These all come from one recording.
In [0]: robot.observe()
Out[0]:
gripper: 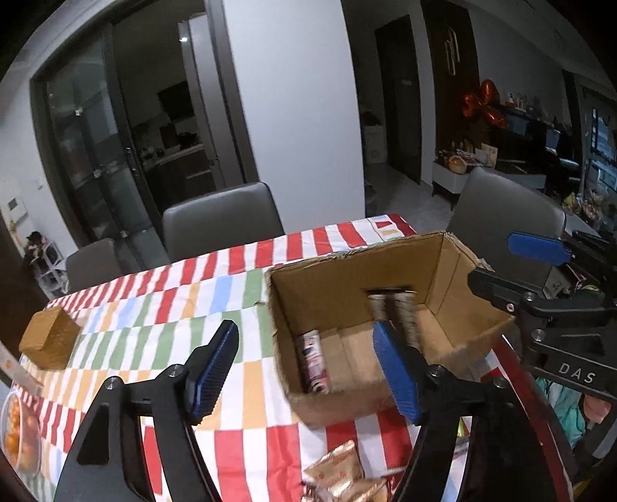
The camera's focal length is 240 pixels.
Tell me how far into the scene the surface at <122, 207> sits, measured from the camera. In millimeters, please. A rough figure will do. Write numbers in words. one thousand two hundred fifty-two millimetres
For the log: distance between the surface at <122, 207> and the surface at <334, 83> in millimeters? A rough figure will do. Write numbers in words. one thousand five hundred thirty-nine millimetres
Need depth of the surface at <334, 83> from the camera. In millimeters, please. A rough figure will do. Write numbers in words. nine hundred fifty-three millimetres
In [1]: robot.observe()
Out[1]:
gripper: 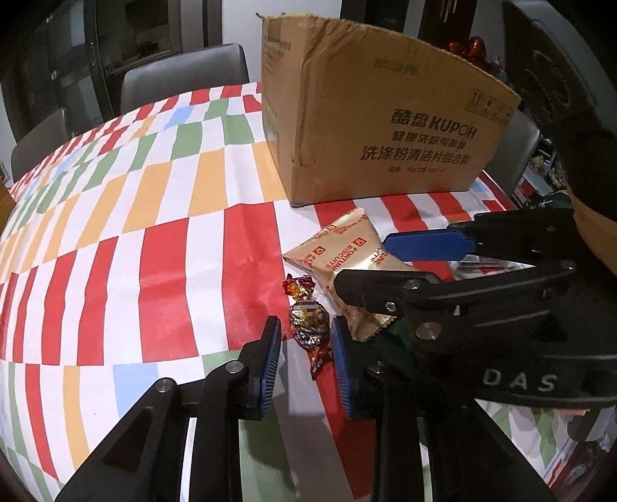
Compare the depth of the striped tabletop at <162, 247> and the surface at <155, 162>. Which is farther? the surface at <155, 162>
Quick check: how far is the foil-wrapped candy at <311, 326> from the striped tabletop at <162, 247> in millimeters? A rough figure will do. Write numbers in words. one hundred thirty-two millimetres
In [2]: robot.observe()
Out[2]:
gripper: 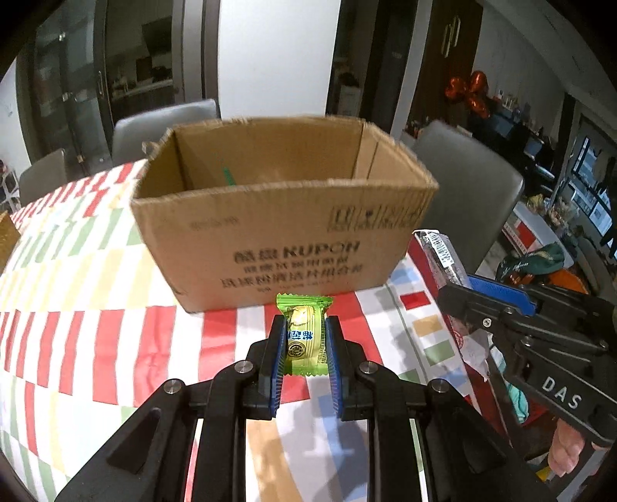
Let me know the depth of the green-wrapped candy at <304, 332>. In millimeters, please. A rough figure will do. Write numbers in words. one hundred thirteen millimetres
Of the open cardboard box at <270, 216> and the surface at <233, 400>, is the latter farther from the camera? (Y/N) N
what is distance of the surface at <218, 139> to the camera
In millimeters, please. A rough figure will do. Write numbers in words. two hundred twenty-five millimetres
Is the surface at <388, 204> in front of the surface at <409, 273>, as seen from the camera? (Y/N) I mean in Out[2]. Y
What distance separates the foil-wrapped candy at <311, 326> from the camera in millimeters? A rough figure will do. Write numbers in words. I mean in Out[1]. one hundred twenty-two millimetres
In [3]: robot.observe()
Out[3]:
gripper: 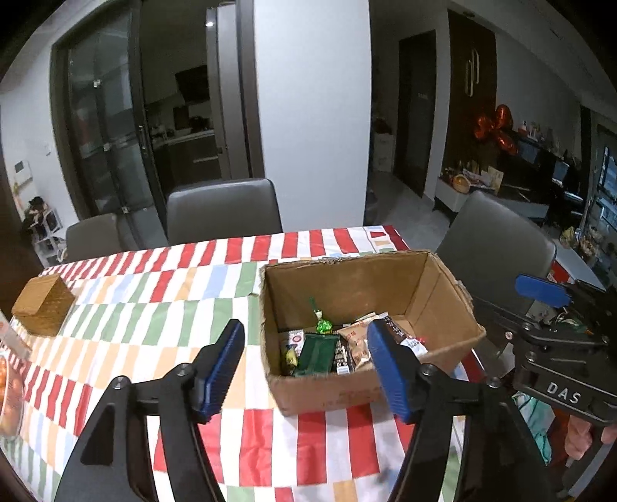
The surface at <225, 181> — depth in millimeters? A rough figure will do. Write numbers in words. seven hundred millimetres
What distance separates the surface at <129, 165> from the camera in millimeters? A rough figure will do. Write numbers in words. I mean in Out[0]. one thousand seventy-seven millimetres
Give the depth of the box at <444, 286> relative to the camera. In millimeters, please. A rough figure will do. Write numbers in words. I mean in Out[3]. two hundred seventy-two millimetres
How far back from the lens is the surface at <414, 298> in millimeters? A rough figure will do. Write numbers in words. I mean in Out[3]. three hundred fifty-two millimetres
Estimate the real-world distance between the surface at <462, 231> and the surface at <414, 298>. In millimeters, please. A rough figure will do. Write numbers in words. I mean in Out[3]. four hundred seventy-eight millimetres
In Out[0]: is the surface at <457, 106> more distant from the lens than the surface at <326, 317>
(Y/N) Y
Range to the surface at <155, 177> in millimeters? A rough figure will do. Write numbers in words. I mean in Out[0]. two thousand six hundred eighty-four millimetres
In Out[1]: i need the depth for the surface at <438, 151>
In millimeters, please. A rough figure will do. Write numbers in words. one hundred seventy millimetres
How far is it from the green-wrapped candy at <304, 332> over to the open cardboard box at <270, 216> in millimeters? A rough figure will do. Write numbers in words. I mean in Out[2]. seventy-seven millimetres
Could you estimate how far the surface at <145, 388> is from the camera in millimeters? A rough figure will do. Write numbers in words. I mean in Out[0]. sixty-six millimetres
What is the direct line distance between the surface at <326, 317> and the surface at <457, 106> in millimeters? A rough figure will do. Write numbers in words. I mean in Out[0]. two thousand five hundred fifty-three millimetres
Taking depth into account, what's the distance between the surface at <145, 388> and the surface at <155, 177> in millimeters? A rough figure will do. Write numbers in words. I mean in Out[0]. three thousand five hundred forty-six millimetres
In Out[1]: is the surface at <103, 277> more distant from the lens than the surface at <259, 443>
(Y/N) Y
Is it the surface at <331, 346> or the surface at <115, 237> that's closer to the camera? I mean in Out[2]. the surface at <331, 346>
